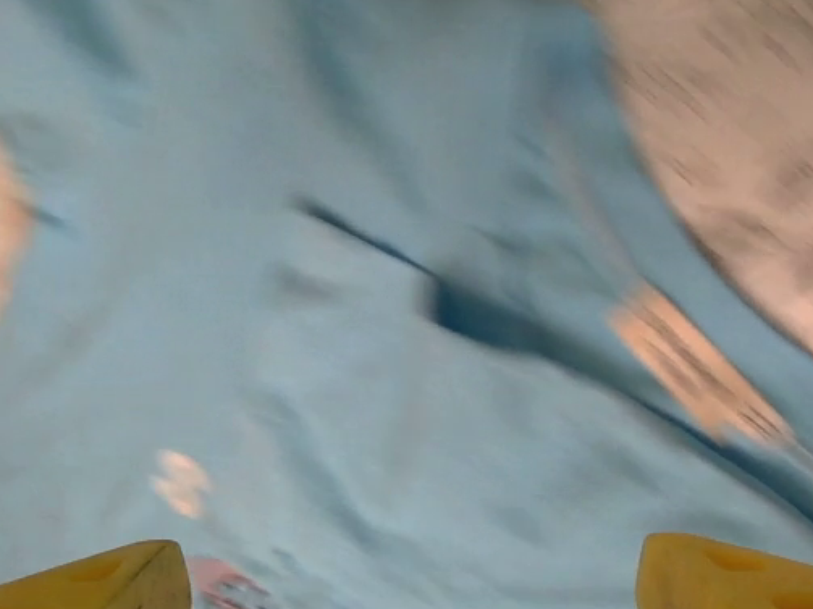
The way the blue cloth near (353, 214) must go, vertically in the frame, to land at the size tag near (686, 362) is down.
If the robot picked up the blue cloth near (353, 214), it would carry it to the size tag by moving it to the right in the frame.
